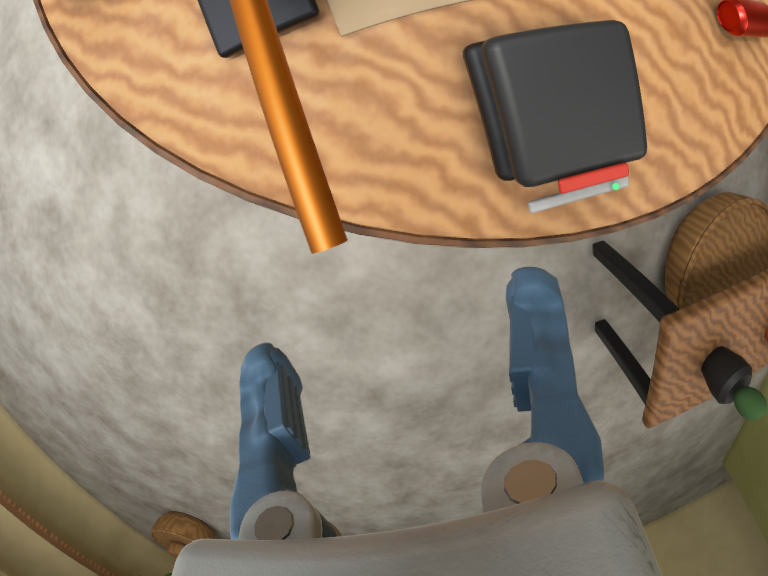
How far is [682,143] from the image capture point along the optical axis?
0.39 metres

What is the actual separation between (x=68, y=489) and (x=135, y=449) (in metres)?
1.58

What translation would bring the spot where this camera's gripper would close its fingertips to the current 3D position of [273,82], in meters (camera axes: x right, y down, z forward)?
(-0.062, -0.122, 0.050)

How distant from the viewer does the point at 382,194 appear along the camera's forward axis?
1.425 feet

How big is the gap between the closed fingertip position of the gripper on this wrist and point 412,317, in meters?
1.37

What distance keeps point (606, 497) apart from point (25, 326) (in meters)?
2.63

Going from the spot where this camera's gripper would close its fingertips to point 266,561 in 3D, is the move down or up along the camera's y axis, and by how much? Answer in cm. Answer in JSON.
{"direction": "down", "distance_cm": 2.5}

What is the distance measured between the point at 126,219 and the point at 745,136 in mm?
1826

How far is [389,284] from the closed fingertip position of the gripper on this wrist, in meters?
1.29

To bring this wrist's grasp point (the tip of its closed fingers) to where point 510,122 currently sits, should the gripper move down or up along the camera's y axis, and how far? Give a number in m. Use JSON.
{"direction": "up", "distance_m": 0.173}

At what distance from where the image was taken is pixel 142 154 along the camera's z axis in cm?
112.8

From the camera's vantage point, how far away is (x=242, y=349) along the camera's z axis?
1.57 m

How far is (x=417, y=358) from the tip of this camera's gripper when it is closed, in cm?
150.6

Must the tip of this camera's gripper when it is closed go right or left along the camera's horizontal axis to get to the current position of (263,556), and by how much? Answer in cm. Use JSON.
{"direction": "left", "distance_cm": 2.1}

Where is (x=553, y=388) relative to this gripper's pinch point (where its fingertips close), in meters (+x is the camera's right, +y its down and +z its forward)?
(0.032, 0.007, -0.049)

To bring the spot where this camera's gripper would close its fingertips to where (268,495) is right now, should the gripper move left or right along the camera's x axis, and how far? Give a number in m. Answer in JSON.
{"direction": "left", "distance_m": 0.029}

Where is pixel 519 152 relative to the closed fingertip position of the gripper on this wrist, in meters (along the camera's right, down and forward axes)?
(0.129, -0.148, 0.217)

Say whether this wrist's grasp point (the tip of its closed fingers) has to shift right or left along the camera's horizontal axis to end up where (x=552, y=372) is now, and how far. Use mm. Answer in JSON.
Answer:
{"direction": "right", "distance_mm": 33}

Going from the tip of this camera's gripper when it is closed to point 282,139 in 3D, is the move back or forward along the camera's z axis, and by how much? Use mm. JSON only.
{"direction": "forward", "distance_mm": 58}

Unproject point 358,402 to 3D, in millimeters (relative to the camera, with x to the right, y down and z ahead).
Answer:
(-120, 540, 1728)
